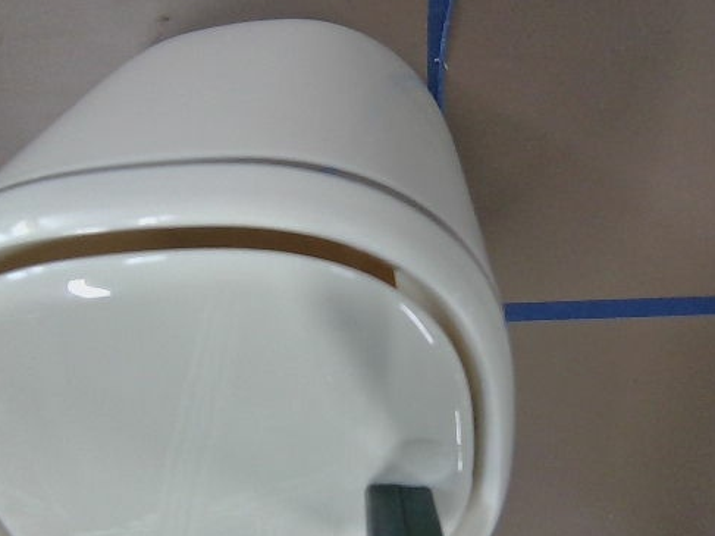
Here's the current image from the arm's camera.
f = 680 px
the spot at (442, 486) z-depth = 14cm.
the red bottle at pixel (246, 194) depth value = Can't see any red bottle.
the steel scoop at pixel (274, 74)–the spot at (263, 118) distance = Not found.
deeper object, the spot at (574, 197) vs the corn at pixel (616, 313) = Not in this picture.
